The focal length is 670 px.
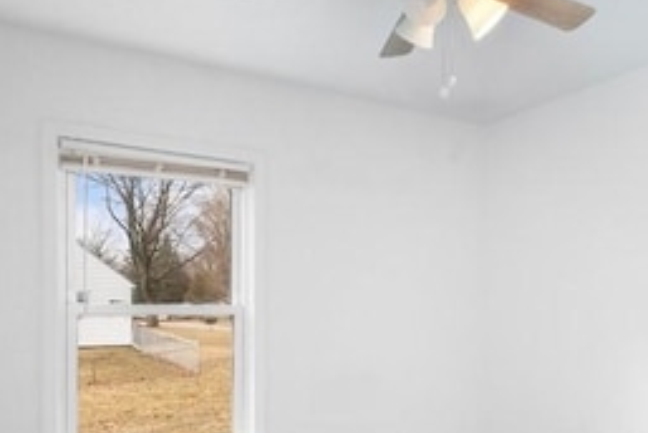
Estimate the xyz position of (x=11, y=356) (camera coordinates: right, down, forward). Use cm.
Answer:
(-122, 57, 273)

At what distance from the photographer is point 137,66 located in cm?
313

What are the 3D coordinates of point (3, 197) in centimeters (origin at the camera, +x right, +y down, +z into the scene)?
(-123, -4, 281)

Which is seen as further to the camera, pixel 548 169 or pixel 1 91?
pixel 548 169

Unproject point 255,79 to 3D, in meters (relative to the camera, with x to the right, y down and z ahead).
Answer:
(-0.30, -0.62, 3.39)

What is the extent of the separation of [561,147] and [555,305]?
83 cm

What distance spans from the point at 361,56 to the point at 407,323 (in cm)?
143

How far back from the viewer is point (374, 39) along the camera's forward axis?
2920 millimetres

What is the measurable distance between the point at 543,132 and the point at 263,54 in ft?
5.07

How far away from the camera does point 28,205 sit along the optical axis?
285cm

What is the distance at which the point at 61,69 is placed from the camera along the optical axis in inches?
118

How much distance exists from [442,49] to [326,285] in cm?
126

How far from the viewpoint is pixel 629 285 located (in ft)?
9.91

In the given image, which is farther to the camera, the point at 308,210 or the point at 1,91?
the point at 308,210

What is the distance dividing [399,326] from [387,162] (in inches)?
35.3

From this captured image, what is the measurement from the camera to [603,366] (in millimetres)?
3086

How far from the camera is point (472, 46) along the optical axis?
116 inches

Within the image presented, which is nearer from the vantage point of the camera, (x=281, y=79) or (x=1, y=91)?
(x=1, y=91)

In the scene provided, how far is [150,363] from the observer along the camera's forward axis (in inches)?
122

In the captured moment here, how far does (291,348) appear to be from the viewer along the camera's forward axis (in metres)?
3.30

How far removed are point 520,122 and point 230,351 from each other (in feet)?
6.65
